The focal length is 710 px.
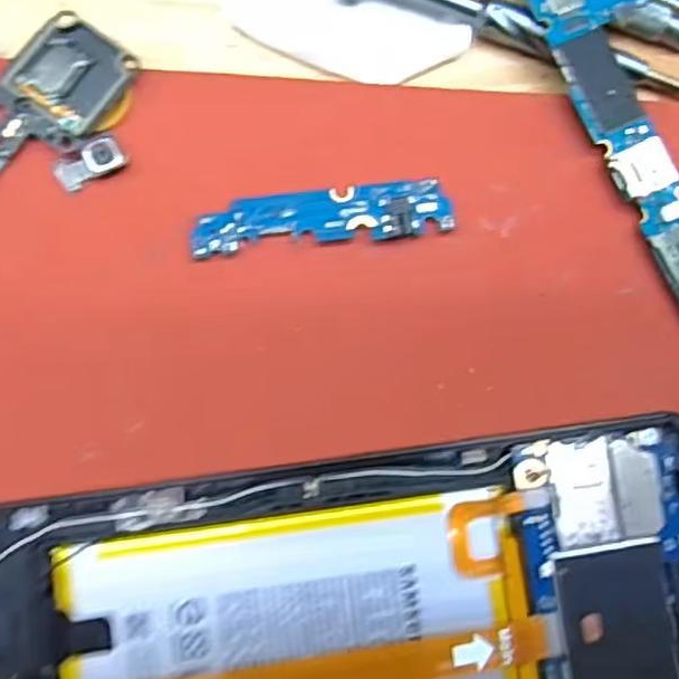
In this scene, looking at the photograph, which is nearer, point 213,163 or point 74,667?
point 74,667

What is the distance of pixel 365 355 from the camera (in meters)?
0.194

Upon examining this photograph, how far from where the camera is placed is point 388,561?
0.186 meters

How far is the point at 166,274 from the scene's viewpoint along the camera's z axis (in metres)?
0.192

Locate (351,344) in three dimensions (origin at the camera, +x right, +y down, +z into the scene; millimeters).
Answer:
(3, 1, 195)

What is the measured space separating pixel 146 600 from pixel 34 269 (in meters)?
0.090

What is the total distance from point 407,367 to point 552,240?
0.057 meters

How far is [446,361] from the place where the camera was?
195 mm

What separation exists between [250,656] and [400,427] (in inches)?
2.70

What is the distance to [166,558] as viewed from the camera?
0.593 feet

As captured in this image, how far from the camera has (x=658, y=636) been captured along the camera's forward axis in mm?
189

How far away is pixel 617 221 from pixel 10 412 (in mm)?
174

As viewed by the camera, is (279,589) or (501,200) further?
(501,200)

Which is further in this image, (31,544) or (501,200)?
(501,200)

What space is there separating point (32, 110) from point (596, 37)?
161mm

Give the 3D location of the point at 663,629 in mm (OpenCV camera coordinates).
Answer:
(85, 76, 190)

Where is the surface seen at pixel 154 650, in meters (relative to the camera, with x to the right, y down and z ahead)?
(-0.046, 0.077, 0.178)

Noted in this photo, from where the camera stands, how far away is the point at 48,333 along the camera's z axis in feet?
0.614

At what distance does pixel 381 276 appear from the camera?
197mm

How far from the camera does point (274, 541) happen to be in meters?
0.184

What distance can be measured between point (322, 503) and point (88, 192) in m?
0.104
